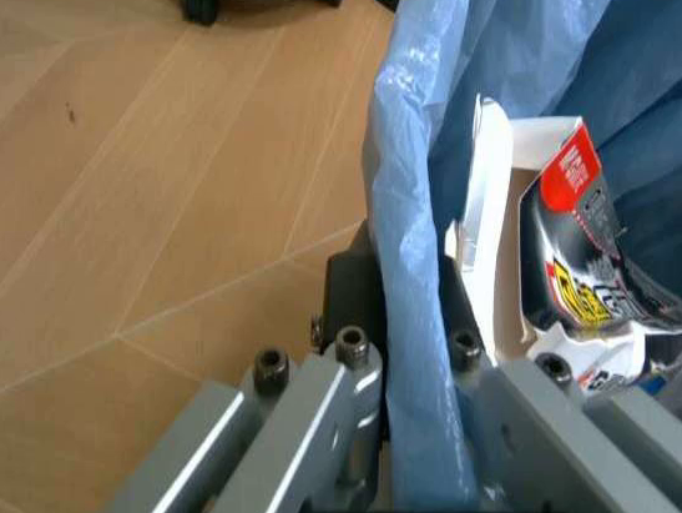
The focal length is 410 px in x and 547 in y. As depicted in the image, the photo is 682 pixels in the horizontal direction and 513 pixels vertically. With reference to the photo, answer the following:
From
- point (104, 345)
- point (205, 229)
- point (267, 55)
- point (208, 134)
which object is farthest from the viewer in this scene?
point (267, 55)

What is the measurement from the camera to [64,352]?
0.452 metres

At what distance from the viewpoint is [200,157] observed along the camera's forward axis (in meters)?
0.574

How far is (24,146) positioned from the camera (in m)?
0.552

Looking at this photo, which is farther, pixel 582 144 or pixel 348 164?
pixel 348 164

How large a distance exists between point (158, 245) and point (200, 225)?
5.3 cm

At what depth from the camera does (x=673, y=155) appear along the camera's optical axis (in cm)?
17.2

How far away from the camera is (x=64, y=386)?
0.439 m

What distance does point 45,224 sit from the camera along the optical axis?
0.511m

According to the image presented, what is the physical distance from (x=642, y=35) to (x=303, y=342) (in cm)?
39.0

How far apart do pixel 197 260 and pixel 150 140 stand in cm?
16.9

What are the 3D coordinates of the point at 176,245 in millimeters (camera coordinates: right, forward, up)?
(-208, 516, 11)

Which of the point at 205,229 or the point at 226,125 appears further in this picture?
the point at 226,125

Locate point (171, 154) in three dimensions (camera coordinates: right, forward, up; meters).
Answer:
(-0.238, 0.572, 0.108)

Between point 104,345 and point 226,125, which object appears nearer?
point 104,345

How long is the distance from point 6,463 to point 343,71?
22.57 inches

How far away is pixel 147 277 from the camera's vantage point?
0.496 meters

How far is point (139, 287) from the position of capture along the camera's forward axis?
1.606ft

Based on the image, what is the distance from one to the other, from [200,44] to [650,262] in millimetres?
663

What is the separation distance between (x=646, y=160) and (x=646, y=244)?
33 mm

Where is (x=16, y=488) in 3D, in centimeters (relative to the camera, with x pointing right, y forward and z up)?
(-31.1, 39.9, -16.7)

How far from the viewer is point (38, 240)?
1.642 ft

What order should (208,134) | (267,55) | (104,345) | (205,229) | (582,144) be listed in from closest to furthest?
(582,144) → (104,345) → (205,229) → (208,134) → (267,55)
